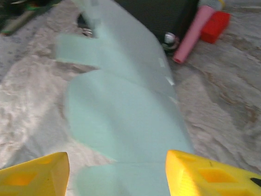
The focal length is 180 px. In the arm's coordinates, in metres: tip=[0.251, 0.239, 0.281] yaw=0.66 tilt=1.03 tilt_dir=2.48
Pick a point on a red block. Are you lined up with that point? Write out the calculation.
Red block: pixel (216, 24)
Going straight down, the gripper lands at: (178, 185)
Error right in the image ≈ 0.135 m
Error up in the image ≈ 0.289 m
Image right, in the arm's axes = (cos(yaw), sin(yaw)) = (cos(0.66), sin(0.66)) = (0.790, 0.613)
Image up, in the arm's axes = (-sin(yaw), cos(yaw)) = (-0.613, 0.790)
Move = error right × image right + error up × image up = 0.135 × (0.790, 0.613) + 0.289 × (-0.613, 0.790) = (-0.071, 0.311) m
Goal = tip + move = (0.251, 0.239) + (-0.071, 0.311) = (0.180, 0.550) m
Length of the move = √((-0.071)² + 0.311²) = 0.319 m
Lined up (within 0.02 m)? 0.319 ≥ 0.02, so no
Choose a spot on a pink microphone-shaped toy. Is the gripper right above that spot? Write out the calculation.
Pink microphone-shaped toy: pixel (196, 24)
Going straight down, the gripper lands at: (178, 185)
Error right in the image ≈ 0.100 m
Error up in the image ≈ 0.303 m
Image right, in the arm's axes = (cos(yaw), sin(yaw)) = (cos(0.66), sin(0.66)) = (0.790, 0.613)
Image up, in the arm's axes = (-sin(yaw), cos(yaw)) = (-0.613, 0.790)
Move = error right × image right + error up × image up = 0.100 × (0.790, 0.613) + 0.303 × (-0.613, 0.790) = (-0.107, 0.301) m
Goal = tip + move = (0.251, 0.239) + (-0.107, 0.301) = (0.144, 0.540) m
Length of the move = √((-0.107)² + 0.301²) = 0.319 m
Lined up (within 0.02 m)? 0.319 ≥ 0.02, so no
